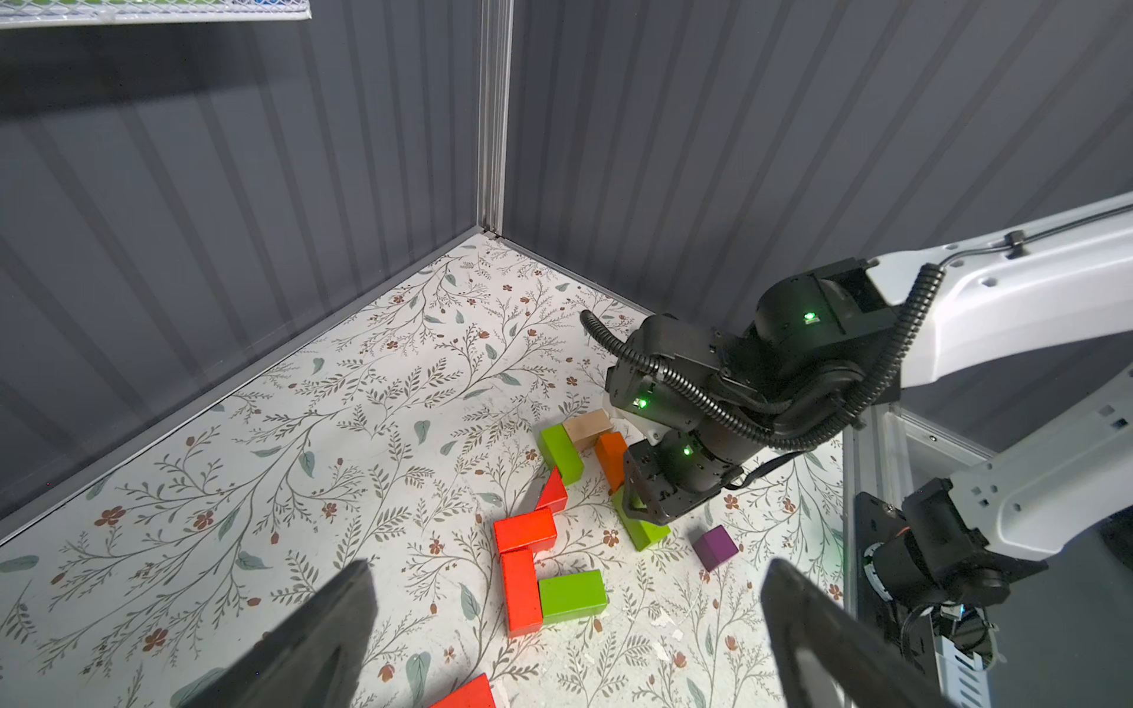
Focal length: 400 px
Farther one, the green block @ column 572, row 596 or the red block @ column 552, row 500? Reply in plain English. The red block sits farther back.
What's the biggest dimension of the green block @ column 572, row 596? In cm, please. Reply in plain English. It's 6.0 centimetres long.
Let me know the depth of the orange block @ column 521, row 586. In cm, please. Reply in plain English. About 35.9 centimetres from the camera.
